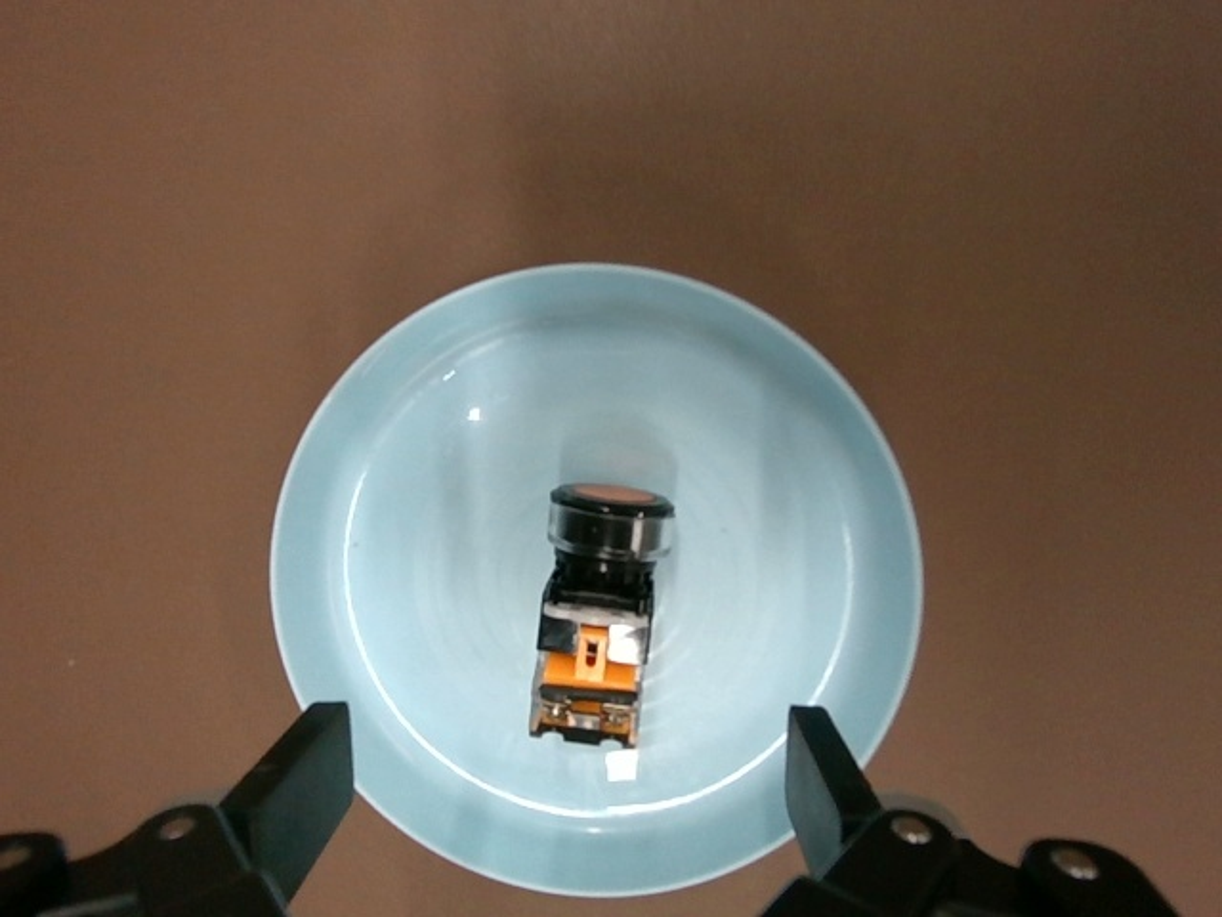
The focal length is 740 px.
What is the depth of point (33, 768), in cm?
24.8
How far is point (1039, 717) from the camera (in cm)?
22.9
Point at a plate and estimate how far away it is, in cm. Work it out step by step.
Location: (384, 480)
Opposite edges: (367, 800), (819, 358)
Apparent size = sqrt((819 - 367)^2 + (800 - 358)^2) = 632 px
Actual size ≈ 18.4 cm
Depth = focal length * actual size / apparent size = 740 * 18.4 / 632 = 21.5 cm
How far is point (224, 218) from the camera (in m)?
0.22
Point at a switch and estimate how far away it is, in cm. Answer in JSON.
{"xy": [602, 612], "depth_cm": 19.5}
